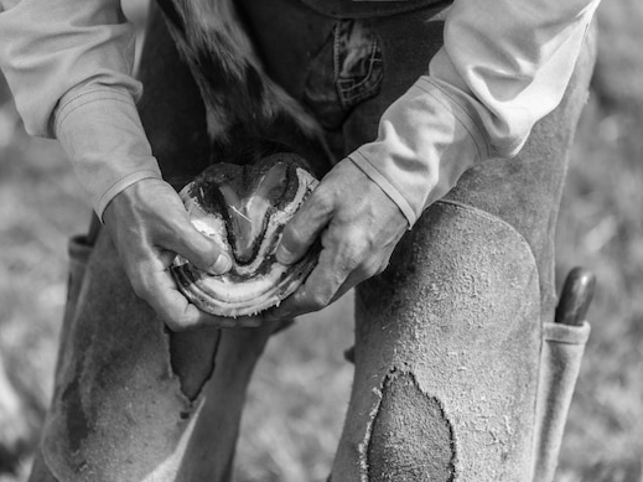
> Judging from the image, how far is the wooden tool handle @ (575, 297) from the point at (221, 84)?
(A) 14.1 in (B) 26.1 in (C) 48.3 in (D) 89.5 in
(A)
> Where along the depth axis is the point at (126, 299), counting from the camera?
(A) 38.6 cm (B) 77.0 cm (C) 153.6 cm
(C)
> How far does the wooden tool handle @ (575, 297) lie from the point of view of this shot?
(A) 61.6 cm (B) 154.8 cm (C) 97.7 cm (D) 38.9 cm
(B)
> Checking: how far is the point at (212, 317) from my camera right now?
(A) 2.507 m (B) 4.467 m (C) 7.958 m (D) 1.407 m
(D)
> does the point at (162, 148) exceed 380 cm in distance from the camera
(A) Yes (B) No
(B)
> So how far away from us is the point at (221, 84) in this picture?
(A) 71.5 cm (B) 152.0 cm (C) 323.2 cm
(B)
